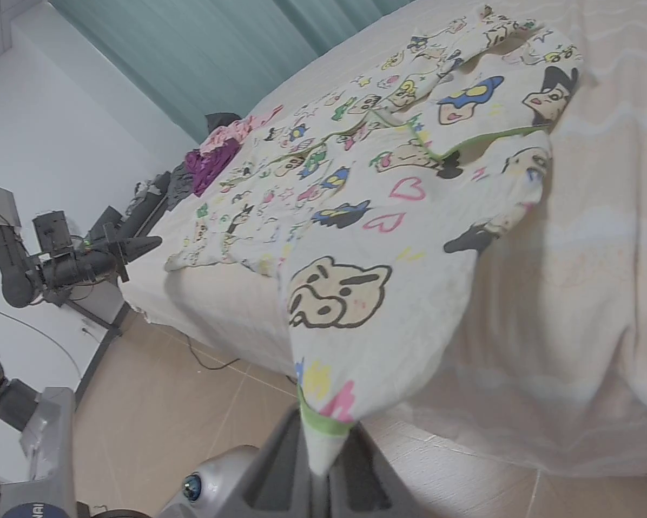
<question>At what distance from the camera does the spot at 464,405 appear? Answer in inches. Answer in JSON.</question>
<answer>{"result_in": 6.3}</answer>
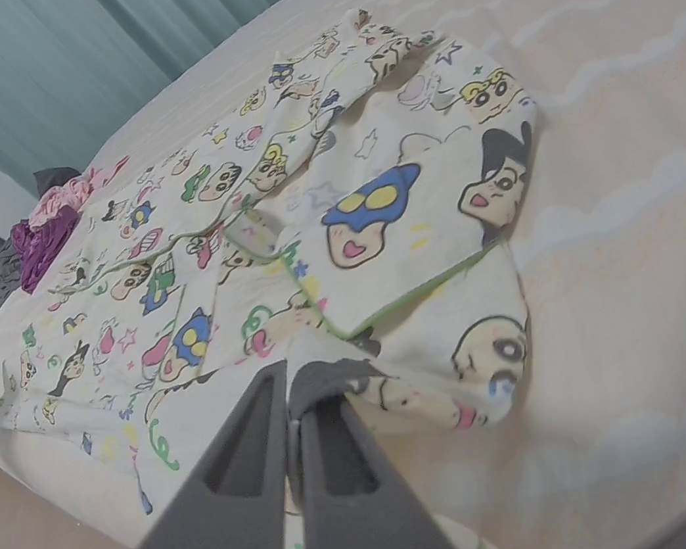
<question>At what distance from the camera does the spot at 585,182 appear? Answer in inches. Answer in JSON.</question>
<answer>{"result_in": 5.0}</answer>
